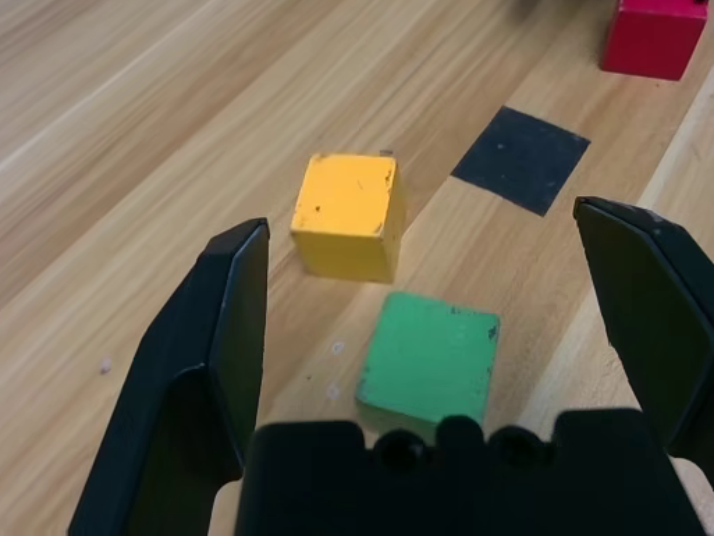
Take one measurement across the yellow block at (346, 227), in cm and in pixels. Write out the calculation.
Actual size ≈ 5.3 cm
Edge pixels: (341, 279), (355, 155)
Size in the image = √((355 − 341)² + (279 − 155)²) = 125 px
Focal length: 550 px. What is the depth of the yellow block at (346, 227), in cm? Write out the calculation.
Depth = focal length × actual size ÷ size in the image = 550 × 5.3 ÷ 125 = 23.3 cm
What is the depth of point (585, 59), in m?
0.299
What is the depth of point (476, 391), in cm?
16.7
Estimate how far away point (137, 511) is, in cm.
6.0
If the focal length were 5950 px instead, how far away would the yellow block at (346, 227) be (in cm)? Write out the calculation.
Depth = focal length × actual size ÷ size in the image = 5950 × 5.3 ÷ 125 = 252.3 cm
